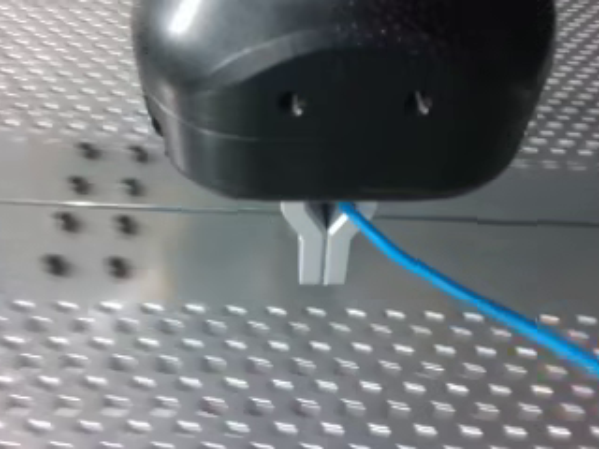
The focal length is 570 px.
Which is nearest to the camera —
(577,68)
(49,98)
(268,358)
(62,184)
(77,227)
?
(268,358)

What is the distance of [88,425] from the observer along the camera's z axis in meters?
0.23

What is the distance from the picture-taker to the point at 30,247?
11.45 inches

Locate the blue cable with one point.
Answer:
(485, 309)

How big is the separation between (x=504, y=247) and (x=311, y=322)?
126 mm

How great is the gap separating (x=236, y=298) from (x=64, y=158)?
147 mm

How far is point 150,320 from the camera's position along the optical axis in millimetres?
268

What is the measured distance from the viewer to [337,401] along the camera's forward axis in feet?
0.82

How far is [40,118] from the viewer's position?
36.5 centimetres

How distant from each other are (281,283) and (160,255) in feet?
0.22

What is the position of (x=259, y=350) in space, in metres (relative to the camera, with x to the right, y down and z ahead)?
(-0.019, 0.059, 0.263)

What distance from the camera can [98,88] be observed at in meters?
0.39

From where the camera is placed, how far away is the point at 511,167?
38.0 cm

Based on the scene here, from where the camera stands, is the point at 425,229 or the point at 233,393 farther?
the point at 425,229

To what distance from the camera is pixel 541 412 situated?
0.840 feet

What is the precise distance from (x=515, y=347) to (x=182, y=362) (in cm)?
16.0

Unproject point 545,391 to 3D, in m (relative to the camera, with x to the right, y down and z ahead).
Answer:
(0.113, 0.077, 0.264)

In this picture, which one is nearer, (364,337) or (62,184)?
(364,337)
